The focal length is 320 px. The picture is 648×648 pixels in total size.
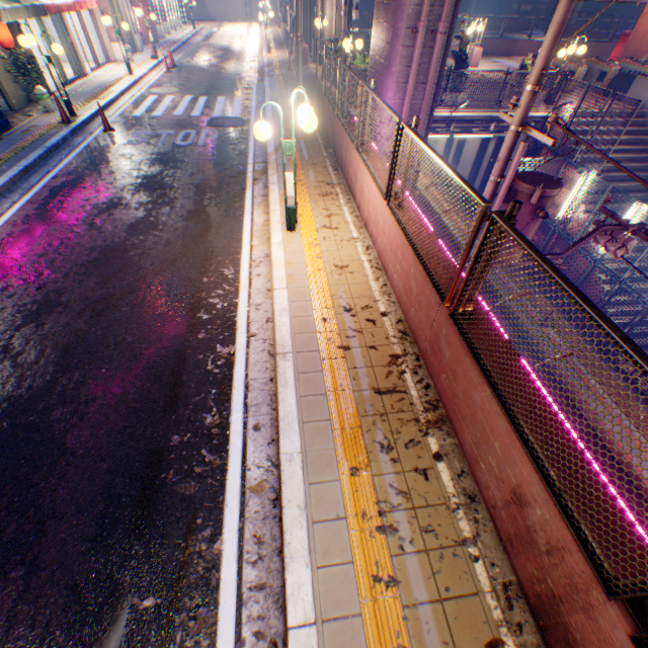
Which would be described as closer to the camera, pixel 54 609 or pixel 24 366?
pixel 54 609

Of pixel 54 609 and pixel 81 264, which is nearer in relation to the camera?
pixel 54 609

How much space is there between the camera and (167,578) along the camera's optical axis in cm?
290

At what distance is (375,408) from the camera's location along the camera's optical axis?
3.91 m

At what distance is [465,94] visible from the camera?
1334 centimetres

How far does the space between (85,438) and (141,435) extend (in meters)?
0.62

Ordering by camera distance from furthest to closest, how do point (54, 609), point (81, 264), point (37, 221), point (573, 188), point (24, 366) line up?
point (573, 188)
point (37, 221)
point (81, 264)
point (24, 366)
point (54, 609)

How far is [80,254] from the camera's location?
620 cm

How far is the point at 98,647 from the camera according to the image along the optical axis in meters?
2.59

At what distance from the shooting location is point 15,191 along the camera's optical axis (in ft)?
25.7

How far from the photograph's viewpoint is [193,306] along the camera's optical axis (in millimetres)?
5328

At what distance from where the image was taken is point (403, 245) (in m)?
4.77

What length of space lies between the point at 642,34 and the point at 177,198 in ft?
87.7

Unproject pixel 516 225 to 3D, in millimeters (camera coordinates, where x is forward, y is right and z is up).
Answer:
(6352, 3781, 1935)

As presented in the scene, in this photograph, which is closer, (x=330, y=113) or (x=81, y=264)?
(x=81, y=264)

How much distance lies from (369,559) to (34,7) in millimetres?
17920

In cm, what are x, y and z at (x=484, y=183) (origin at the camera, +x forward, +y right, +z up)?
(1878, 930, 813)

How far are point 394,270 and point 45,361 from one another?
523cm

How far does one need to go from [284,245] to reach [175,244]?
2.24m

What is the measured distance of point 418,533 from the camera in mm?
3029

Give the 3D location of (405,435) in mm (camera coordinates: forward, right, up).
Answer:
(3684, 927, -1272)

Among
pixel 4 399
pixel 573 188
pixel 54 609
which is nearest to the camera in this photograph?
pixel 54 609

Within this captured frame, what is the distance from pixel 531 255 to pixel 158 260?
238 inches
